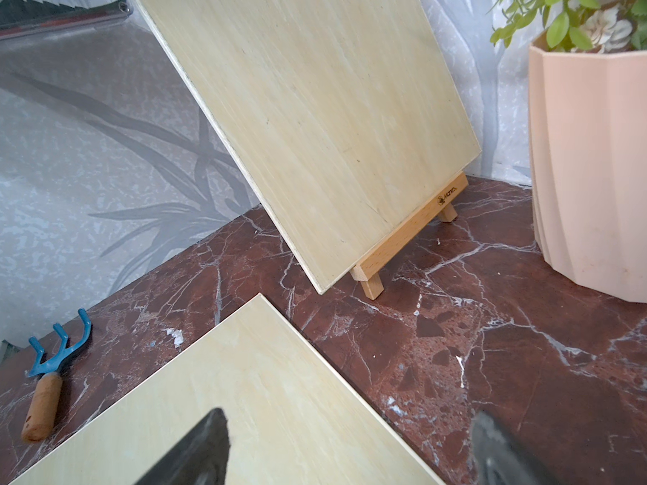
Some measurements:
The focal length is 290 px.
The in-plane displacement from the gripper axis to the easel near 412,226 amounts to 7.0 centimetres to the right and 2.6 centimetres down.
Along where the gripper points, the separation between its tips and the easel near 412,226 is 23.7 centimetres.
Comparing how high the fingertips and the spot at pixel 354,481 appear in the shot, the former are higher.
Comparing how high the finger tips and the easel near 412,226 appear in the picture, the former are lower.
